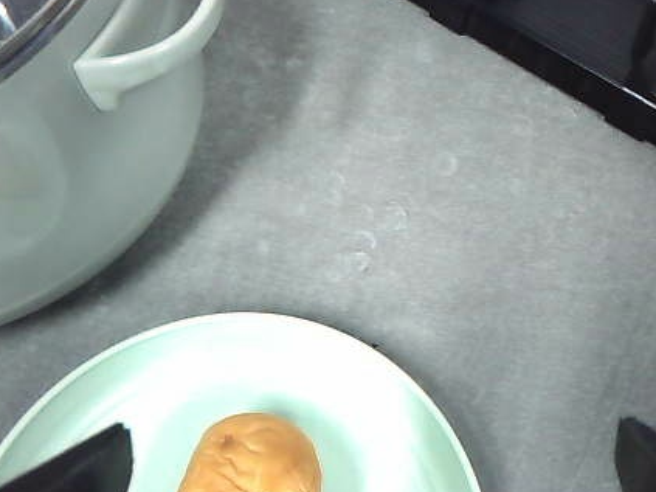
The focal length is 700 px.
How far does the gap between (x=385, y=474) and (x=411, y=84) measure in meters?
0.215

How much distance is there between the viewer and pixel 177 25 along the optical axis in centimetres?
29.2

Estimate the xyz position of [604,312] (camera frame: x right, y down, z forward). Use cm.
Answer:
(12.9, 3.1, 32.0)

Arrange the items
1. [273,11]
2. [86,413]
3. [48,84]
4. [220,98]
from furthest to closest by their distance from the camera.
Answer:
[273,11]
[220,98]
[86,413]
[48,84]

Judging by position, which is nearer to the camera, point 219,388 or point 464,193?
point 219,388

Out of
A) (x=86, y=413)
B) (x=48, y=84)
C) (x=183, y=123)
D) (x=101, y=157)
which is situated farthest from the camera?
(x=183, y=123)

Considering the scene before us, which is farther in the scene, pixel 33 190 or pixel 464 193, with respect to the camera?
pixel 464 193

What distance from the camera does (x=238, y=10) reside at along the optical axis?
429 mm

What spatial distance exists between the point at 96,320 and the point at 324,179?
13.1cm

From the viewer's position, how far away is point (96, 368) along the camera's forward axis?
0.297 m

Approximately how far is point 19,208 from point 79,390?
80 mm

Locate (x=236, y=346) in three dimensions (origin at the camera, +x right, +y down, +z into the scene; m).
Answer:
(-0.040, 0.044, 0.307)

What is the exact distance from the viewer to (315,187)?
36.4 cm

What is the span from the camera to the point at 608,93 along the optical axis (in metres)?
0.360

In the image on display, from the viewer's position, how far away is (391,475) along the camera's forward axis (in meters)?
0.286

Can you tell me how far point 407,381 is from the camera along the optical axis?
0.930ft

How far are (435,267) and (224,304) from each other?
10.3cm

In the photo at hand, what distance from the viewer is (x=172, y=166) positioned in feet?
1.058

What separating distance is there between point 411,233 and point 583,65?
12.7 cm

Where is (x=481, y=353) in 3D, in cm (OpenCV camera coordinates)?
(7.0, 4.9, 31.5)

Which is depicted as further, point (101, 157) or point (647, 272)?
point (647, 272)

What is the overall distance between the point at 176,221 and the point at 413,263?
0.121 m

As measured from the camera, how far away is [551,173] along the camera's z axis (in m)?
0.360
